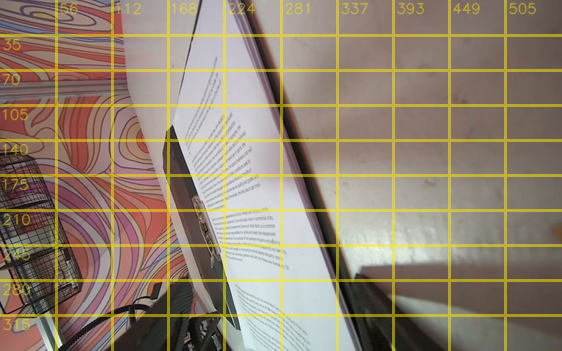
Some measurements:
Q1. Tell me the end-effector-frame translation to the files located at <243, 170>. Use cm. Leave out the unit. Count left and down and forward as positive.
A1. +1.9, -2.4, +7.3

